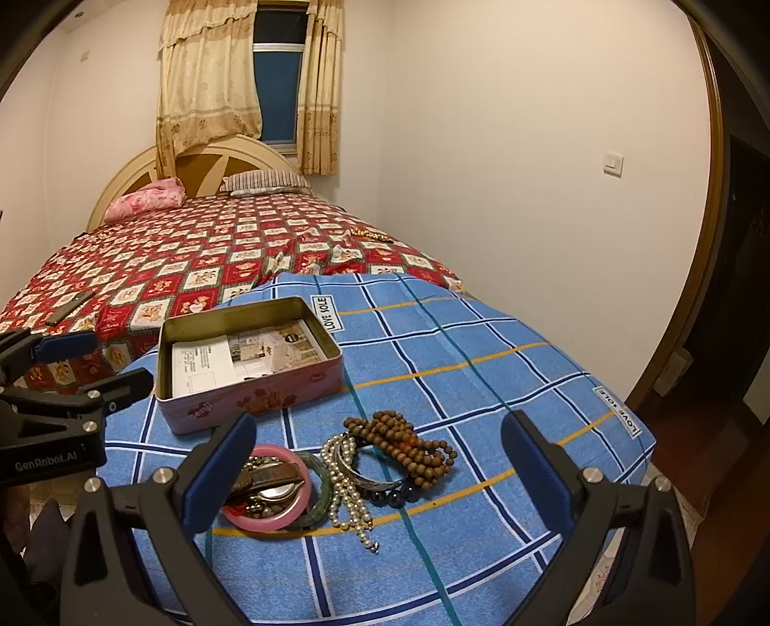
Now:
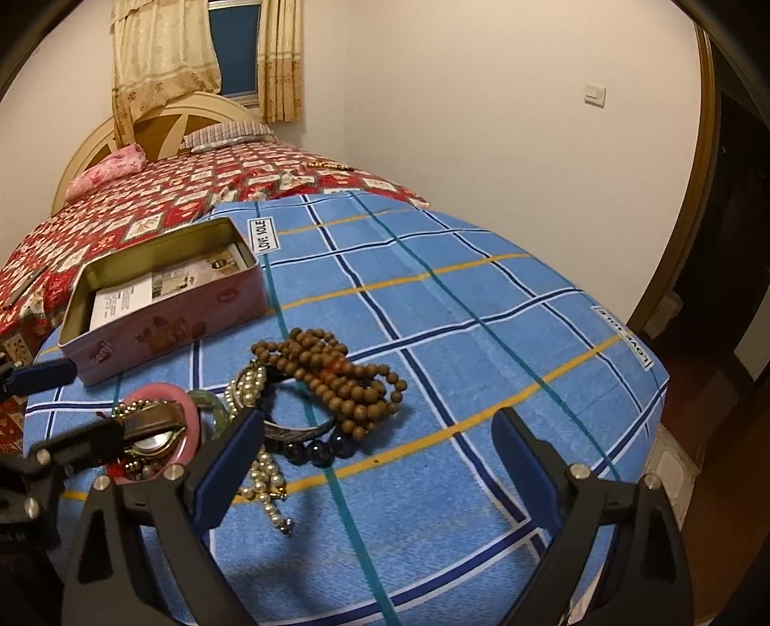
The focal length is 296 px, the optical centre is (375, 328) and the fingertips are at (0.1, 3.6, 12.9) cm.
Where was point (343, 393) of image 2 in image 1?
[417, 460]
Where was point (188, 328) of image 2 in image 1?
[281, 398]
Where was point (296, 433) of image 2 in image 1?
[382, 485]
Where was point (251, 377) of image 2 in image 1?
[347, 445]
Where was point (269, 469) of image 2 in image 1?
[362, 509]
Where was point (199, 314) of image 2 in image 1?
[292, 389]
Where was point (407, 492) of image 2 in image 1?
[455, 523]
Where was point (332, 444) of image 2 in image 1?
[405, 492]
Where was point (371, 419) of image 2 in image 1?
[435, 476]
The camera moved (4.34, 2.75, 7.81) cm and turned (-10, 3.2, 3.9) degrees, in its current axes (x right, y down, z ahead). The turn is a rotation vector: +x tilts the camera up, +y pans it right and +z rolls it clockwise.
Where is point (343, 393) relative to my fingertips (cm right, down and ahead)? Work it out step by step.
In image 1: (417, 460)
Lens distortion: too large to triangulate
Depth by eye ≈ 15.1 cm
Right of the camera = (x - centre x) * depth / focal length = (343 - 375) * 15.1 / 296 = -1.6 cm
Down from the camera = (y - centre y) * depth / focal length = (393 - 328) * 15.1 / 296 = 3.3 cm
Offset = (right, down, depth) - fingertips = (-1.6, 3.3, 15.1) - (0.1, 3.6, 12.9) = (-1.7, -0.3, 2.2) cm
Would closing now pinch that exact spot? no
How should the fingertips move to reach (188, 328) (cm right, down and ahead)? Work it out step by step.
In image 1: (281, 398)
Lens distortion: too large to triangulate
Depth by eye ≈ 20.2 cm
Right of the camera ≈ -14.9 cm
Down from the camera ≈ 0.0 cm
Offset = (right, down, depth) - fingertips = (-14.9, 0.0, 20.2) - (0.1, 3.6, 12.9) = (-15.0, -3.6, 7.3) cm
Would closing now pinch that exact spot? no
